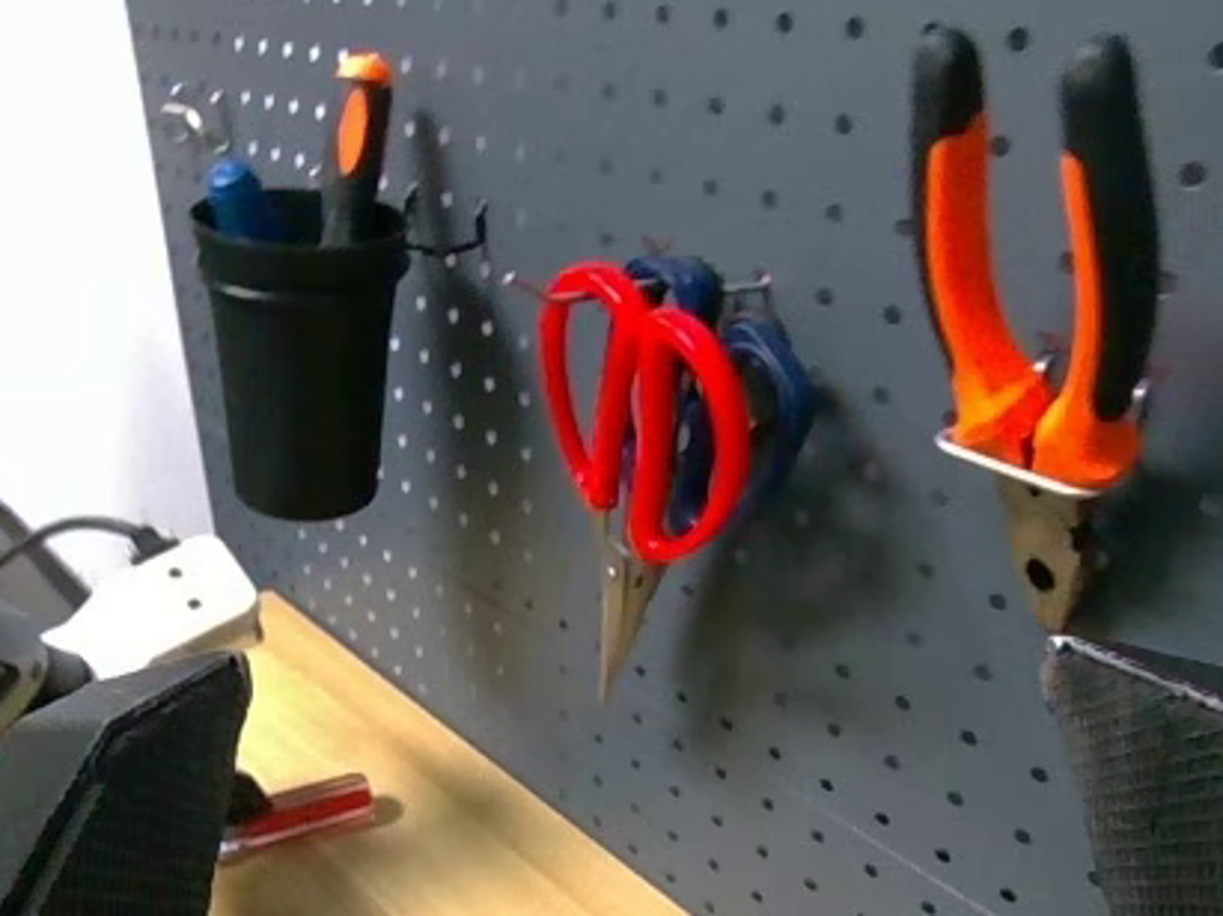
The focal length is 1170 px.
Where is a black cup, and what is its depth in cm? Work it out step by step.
Location: (305, 313)
Endpoints: (221, 367), (388, 341)
Apparent span = √((388 − 221)² + (367 − 341)²) = 169 px
True span ≈ 6.7 cm
Depth = focal length × true span / apparent span = 1170 × 6.7 / 169 = 46.4 cm
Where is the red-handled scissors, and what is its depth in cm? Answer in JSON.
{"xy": [662, 346], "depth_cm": 32.9}
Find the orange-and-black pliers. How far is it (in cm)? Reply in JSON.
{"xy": [1072, 432], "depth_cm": 25.6}
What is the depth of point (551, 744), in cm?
57.6
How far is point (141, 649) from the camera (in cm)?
45.3
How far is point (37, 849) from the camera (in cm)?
6.7
